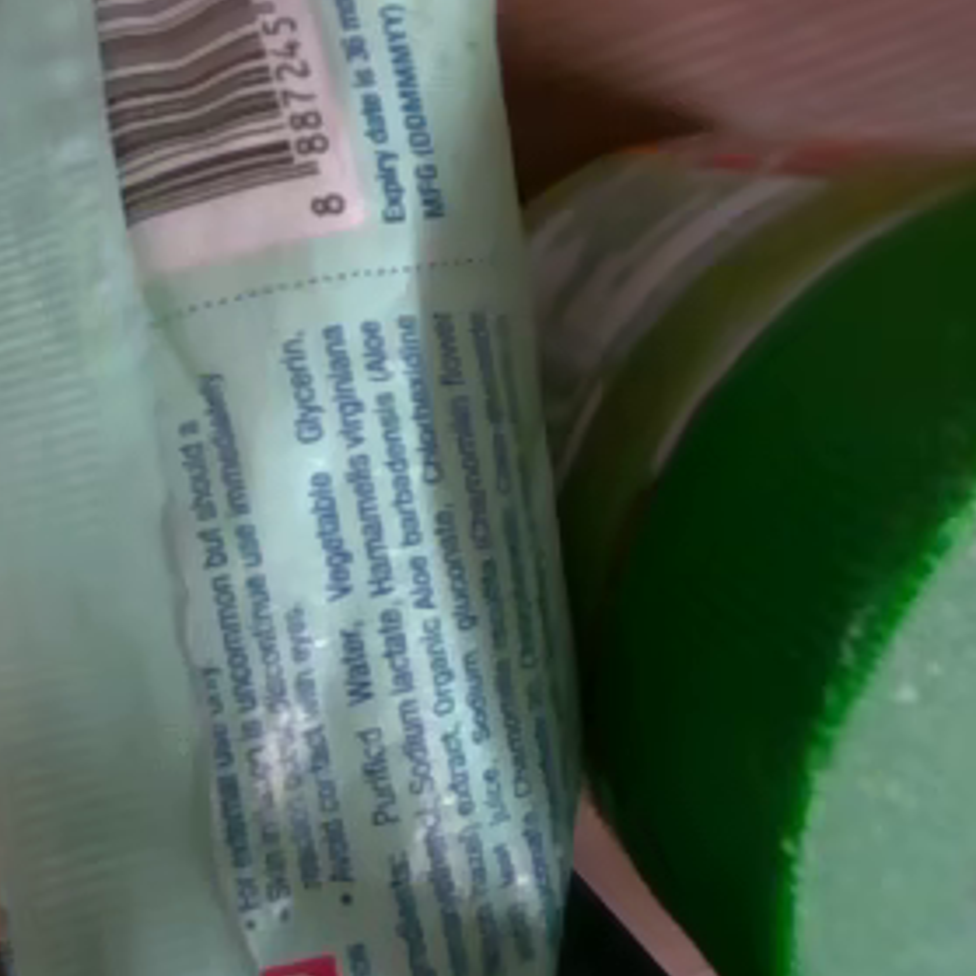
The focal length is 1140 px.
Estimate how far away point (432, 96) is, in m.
0.073
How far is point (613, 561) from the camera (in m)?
0.081
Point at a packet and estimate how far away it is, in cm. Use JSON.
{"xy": [54, 260], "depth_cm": 7.0}
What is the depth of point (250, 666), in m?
0.069
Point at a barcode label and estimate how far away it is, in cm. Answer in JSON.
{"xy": [225, 113], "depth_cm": 7.0}
